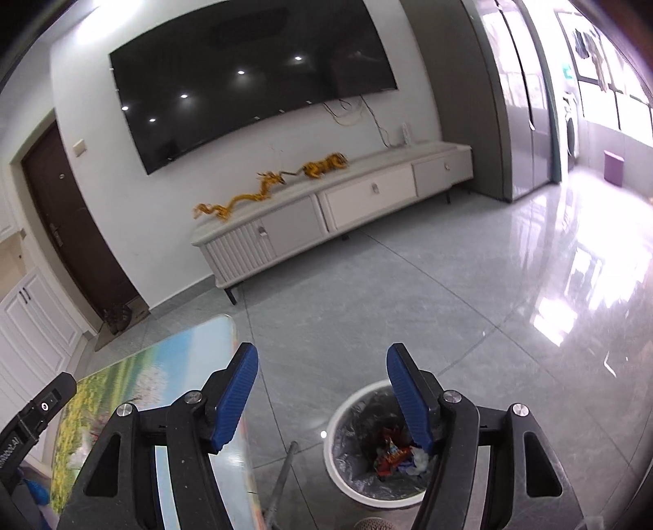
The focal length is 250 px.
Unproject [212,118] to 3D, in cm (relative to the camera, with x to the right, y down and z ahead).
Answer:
(-55.5, -84.0, 97.7)

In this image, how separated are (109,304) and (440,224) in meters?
2.844

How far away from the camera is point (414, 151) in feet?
4.351

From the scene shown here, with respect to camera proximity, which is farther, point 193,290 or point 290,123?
point 193,290

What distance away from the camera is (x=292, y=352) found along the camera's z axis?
3.007 ft

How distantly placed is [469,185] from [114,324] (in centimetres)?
294.1

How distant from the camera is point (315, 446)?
1.988ft

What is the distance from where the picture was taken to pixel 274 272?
4.587ft

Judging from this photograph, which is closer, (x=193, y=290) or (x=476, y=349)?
(x=476, y=349)

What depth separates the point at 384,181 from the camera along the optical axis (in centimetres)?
125.1

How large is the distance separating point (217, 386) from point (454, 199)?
1839 millimetres

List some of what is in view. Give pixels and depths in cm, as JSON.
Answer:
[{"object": "black bag", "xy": [359, 432], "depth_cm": 42.7}, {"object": "white trash bin", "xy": [347, 480], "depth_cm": 31.4}, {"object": "grey tiled floor", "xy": [429, 309], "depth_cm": 88.1}]

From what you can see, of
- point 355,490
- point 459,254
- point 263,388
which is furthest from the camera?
point 459,254

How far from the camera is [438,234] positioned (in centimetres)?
125.0

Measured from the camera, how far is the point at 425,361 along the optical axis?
0.721 meters

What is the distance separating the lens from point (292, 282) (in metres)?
1.277

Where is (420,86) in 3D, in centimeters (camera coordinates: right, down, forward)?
(70.7, -141.8, 127.7)

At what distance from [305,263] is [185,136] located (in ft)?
3.155
